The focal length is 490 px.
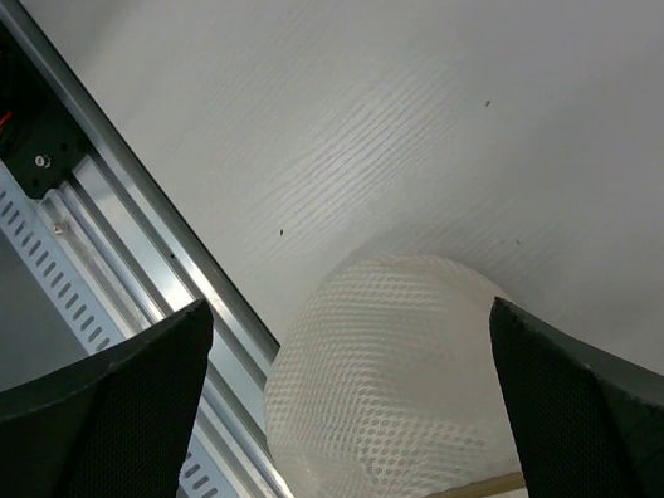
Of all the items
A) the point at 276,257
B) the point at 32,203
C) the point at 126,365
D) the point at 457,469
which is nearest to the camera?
the point at 126,365

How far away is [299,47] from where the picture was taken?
320 mm

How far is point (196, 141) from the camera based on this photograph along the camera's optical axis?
0.35m

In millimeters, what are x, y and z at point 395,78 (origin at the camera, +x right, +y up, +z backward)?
(40, 106, -301)

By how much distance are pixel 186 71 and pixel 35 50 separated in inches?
5.41

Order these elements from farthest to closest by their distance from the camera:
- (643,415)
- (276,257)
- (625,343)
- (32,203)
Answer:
(32,203), (276,257), (625,343), (643,415)

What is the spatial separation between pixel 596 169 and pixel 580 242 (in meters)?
0.04

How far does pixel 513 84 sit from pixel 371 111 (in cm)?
8.6

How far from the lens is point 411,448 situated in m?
0.21

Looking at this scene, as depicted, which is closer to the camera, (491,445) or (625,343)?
(491,445)

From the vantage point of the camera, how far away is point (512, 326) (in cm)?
12.7

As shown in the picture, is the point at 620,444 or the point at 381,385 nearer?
the point at 620,444

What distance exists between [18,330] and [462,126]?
1.304ft

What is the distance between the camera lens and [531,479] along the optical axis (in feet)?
0.38

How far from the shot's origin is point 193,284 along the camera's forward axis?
36.5cm

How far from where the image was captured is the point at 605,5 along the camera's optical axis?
25.8cm

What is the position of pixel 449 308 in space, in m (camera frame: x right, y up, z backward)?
(0.060, -0.030, -0.249)

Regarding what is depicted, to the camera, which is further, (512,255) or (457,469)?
(512,255)

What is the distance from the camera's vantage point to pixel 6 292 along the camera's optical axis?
42.8 cm

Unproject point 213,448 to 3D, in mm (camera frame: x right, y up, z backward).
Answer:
(-88, -149, -372)

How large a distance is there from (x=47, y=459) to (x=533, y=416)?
0.10 meters

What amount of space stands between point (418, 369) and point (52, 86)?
35.3cm

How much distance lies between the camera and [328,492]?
248 millimetres
